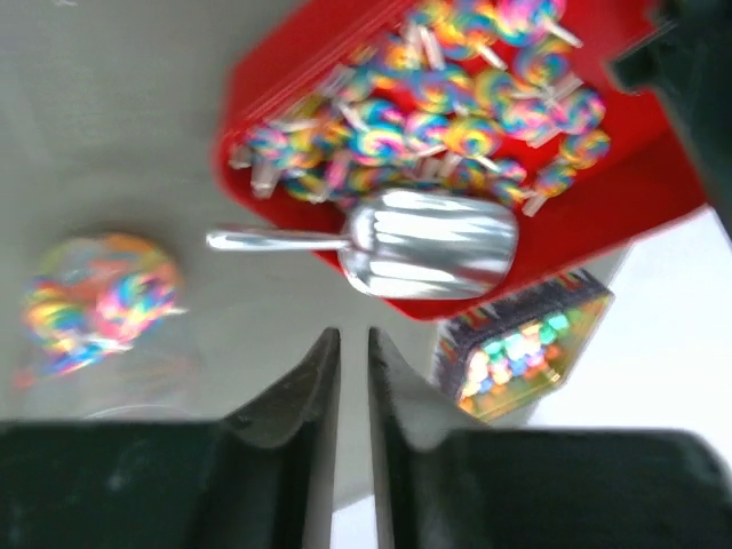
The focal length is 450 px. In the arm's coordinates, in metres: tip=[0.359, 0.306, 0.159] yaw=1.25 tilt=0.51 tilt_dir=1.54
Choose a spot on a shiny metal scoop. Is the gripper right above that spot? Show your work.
Shiny metal scoop: pixel (410, 245)
Going straight down, the gripper lands at: (265, 205)
Gap right in the image ≈ 0.069 m
Gap up in the image ≈ -0.033 m
Image right, in the arm's axes = (cos(yaw), sin(yaw)) = (cos(1.25), sin(1.25)) = (0.315, 0.949)
Image up, in the arm's axes = (-sin(yaw), cos(yaw)) = (-0.949, 0.315)
Move = gap right × image right + gap up × image up = 0.069 × (0.315, 0.949) + (-0.033) × (-0.949, 0.315) = (0.053, 0.055) m
New position = tip + move = (0.359, 0.306) + (0.053, 0.055) = (0.412, 0.361) m
Distance to move = √(0.053² + 0.055²) = 0.076 m
Lined up (within 0.02 m)? 0.076 ≥ 0.02, so no
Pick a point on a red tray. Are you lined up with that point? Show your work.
Red tray: pixel (644, 185)
Going straight down, the gripper lands at: (265, 205)
Gap right in the image ≈ 0.204 m
Gap up in the image ≈ -0.013 m (measured in the arm's xy plane; from this camera angle, the point appears above the landing spot)
Image right, in the arm's axes = (cos(yaw), sin(yaw)) = (cos(1.25), sin(1.25)) = (0.315, 0.949)
Image up, in the arm's axes = (-sin(yaw), cos(yaw)) = (-0.949, 0.315)
Move = gap right × image right + gap up × image up = 0.204 × (0.315, 0.949) + (-0.013) × (-0.949, 0.315) = (0.077, 0.190) m
New position = tip + move = (0.359, 0.306) + (0.077, 0.190) = (0.436, 0.496) m
Distance to move = √(0.077² + 0.190²) = 0.205 m
Lined up (within 0.02 m)? 0.205 ≥ 0.02, so no
